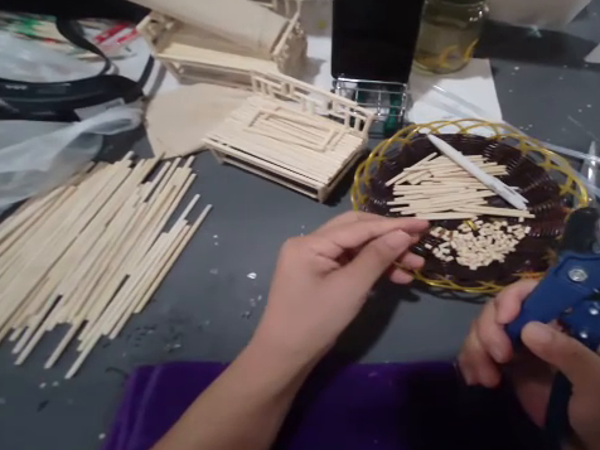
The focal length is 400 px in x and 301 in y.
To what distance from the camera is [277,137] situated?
14.28 inches

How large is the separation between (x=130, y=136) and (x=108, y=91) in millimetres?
62

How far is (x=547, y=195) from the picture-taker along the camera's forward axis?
1.117ft

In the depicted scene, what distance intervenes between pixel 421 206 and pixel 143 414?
0.921 ft

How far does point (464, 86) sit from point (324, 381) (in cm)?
41.1

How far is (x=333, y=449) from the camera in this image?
0.313 meters

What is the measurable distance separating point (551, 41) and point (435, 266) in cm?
45.1

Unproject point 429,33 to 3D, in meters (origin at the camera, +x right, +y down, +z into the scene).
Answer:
(0.129, -0.261, 0.362)

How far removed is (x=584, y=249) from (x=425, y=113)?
266 millimetres

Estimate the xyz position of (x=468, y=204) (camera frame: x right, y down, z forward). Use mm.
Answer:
(156, -23, 349)

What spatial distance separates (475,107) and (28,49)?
1.493 ft

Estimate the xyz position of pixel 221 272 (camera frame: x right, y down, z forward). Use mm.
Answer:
(-61, 51, 381)

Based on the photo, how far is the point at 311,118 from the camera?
0.360 meters

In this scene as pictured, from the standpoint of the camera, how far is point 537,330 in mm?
211

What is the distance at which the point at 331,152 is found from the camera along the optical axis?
352mm

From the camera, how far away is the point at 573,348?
20.0 cm

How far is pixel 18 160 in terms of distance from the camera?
0.377 meters

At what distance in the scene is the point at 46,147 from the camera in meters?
0.382
